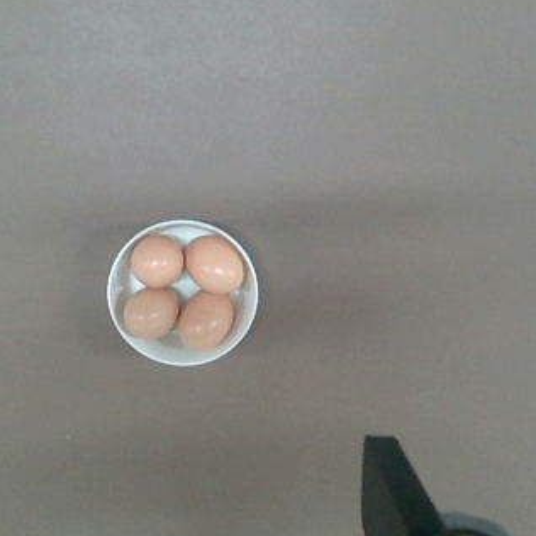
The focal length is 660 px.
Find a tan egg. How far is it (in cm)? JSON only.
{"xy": [206, 321], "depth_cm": 52.0}
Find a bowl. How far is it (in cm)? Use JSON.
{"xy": [165, 350], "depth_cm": 53.2}
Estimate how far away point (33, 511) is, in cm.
59.8
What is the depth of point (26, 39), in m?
0.53
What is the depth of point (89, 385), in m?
0.58
